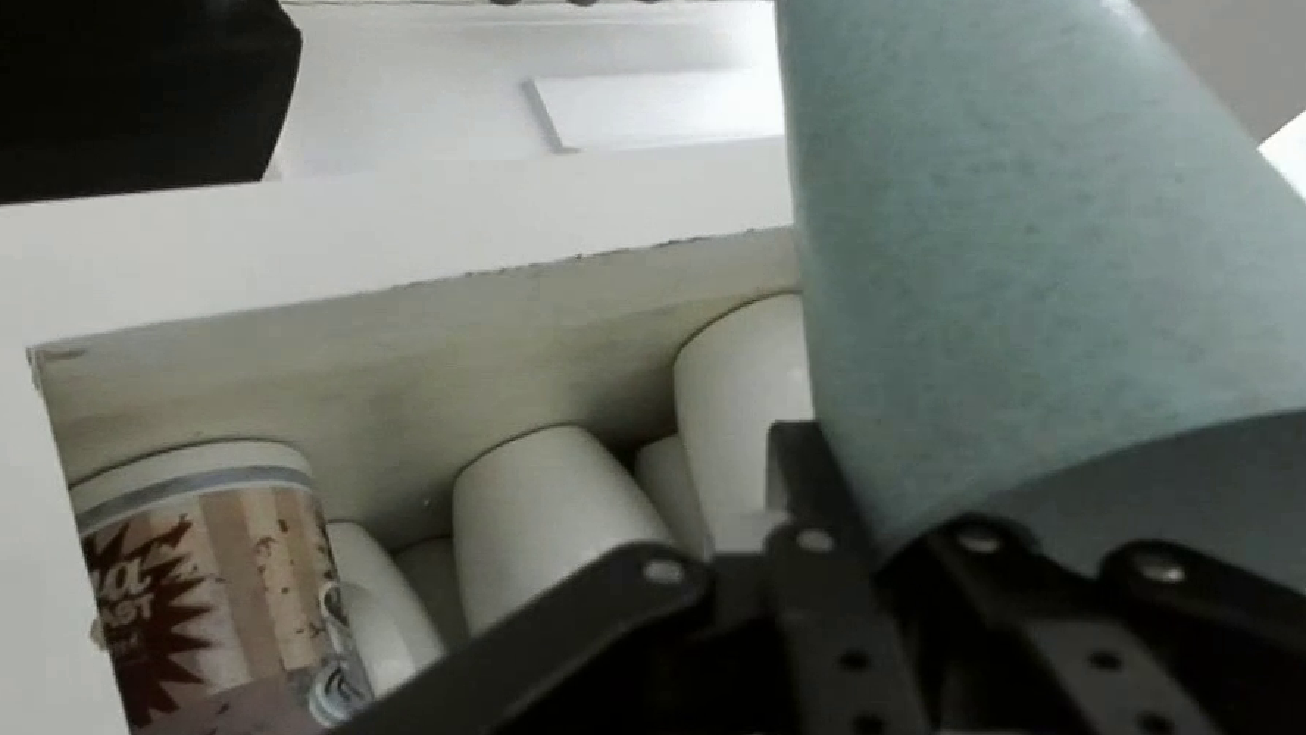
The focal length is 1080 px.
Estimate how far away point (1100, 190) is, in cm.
13.2
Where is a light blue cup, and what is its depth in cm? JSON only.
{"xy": [1061, 244], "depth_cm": 12.9}
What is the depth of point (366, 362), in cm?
32.9
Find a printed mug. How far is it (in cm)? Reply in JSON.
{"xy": [209, 609], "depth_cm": 31.0}
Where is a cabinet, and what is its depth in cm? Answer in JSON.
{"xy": [281, 249], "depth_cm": 28.3}
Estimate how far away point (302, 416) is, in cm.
34.4
